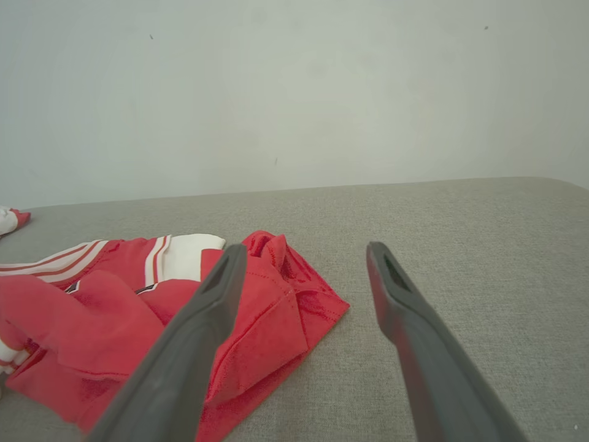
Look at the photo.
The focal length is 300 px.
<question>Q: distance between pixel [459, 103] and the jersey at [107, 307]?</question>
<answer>approx. 0.593 m</answer>
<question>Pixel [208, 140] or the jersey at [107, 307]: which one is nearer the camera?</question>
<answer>the jersey at [107, 307]</answer>
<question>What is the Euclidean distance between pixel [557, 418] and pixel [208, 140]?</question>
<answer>approx. 0.645 m</answer>
